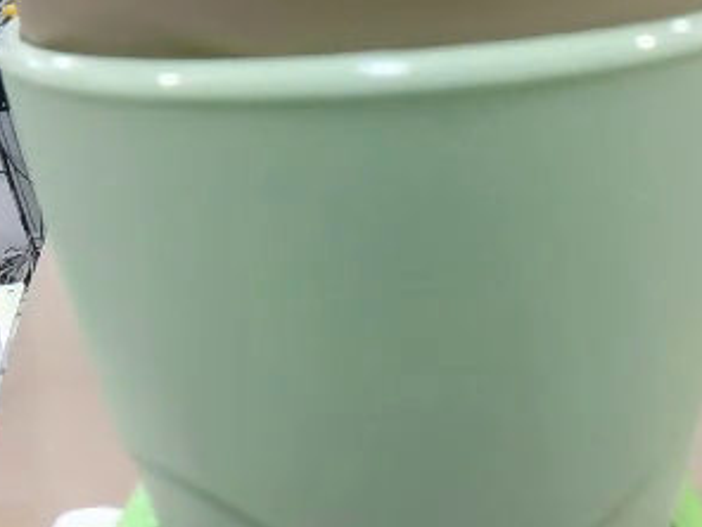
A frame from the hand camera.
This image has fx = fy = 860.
> what is distance between the point at x=235, y=421 and the point at x=103, y=437
(a) 94.8 cm
(b) 178.7 cm
(c) 337.0 cm
(d) 50.3 cm
d
> camera to the point at x=103, y=437 distance pls
(a) 89.4 cm
(b) 148.6 cm
(c) 32.4 cm
(d) 53.8 cm
d
> So how far away from us is the point at x=235, y=421 in this picture?
(a) 2.0 cm
(b) 3.8 cm
(c) 7.0 cm
c
> Between the point at x=665, y=494 and the point at x=373, y=445, how far is it?
(a) 2.2 cm
(b) 3.8 cm
(c) 0.8 cm
(d) 1.3 cm
b
> Give the depth of the point at x=665, y=494 relative to the camera.
(a) 4.5 cm
(b) 8.5 cm
b
> Find the distance between the point at x=373, y=440 and the camera.
(a) 6.7 cm
(b) 3.2 cm
a
> Give the 3D distance separating the point at x=117, y=224 and the point at x=373, y=440.
(a) 1.3 cm
(b) 2.6 cm
b
> If I'm looking through this camera, how far away is the point at x=117, y=224?
(a) 6.4 cm
(b) 10.8 cm
a
